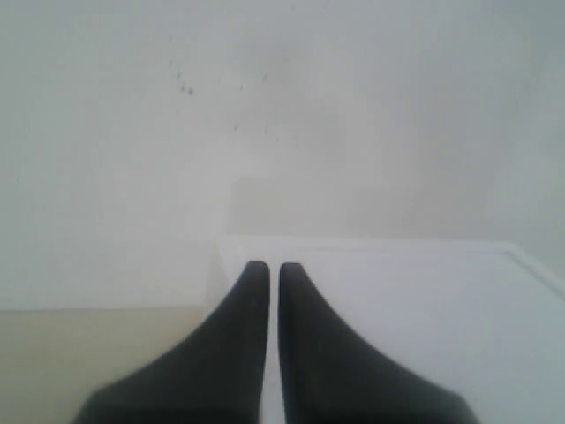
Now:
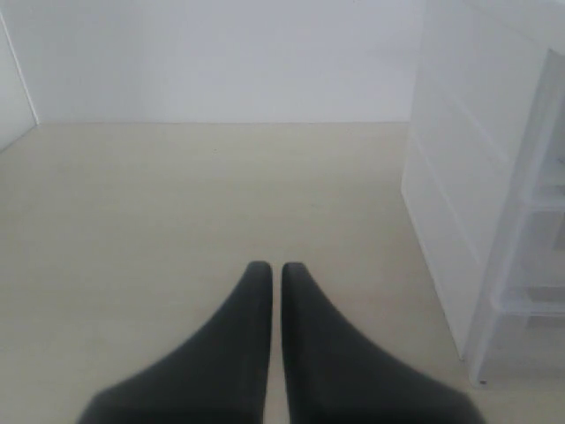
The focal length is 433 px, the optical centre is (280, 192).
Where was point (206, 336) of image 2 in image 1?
on the gripper
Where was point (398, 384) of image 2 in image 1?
on the gripper
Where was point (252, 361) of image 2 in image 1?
on the gripper
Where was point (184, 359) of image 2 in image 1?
on the gripper
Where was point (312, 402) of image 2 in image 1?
on the gripper
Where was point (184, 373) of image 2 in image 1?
on the gripper
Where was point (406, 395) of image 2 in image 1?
on the gripper
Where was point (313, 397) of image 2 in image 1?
on the gripper
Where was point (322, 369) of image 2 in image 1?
on the gripper
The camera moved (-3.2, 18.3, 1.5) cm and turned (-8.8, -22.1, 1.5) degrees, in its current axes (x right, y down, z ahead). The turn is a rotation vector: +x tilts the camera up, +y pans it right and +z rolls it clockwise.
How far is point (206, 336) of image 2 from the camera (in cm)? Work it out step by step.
In image 1: it moves with the camera, so can't triangulate
Estimated depth: about 8.0 cm
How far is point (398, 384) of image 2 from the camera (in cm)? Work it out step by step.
In image 1: it moves with the camera, so can't triangulate
Estimated depth: about 6.1 cm
